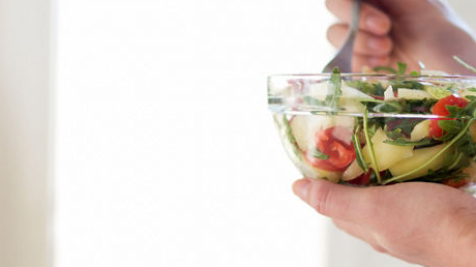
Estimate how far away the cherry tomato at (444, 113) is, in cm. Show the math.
Endpoints: (461, 96), (431, 137)
True size ≈ 3.2 cm
Size in the image = √((461 − 431)² + (137 − 96)²) = 51 px
Focal length ≈ 1220 px
Distance = focal length × true size ÷ size in the image = 1220 × 3.2 ÷ 51 = 76.5 cm
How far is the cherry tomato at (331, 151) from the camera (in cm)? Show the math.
Endpoints: (308, 152), (355, 152)
True size ≈ 3.1 cm
Size in the image = 355 − 308 = 47 px
Distance = focal length × true size ÷ size in the image = 1220 × 3.1 ÷ 47 = 80.5 cm
